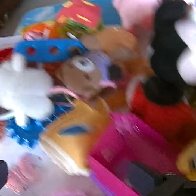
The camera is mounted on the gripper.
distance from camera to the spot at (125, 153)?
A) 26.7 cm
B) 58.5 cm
A) 26.7 cm
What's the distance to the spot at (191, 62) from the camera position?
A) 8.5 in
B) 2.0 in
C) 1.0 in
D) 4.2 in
A) 8.5 in
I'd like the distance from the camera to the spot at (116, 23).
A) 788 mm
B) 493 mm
B) 493 mm
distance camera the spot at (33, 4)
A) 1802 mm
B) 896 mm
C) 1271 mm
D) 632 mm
A) 1802 mm
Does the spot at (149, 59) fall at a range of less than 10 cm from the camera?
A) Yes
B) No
B) No
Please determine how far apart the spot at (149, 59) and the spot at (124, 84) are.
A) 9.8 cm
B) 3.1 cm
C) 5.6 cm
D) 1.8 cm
A) 9.8 cm
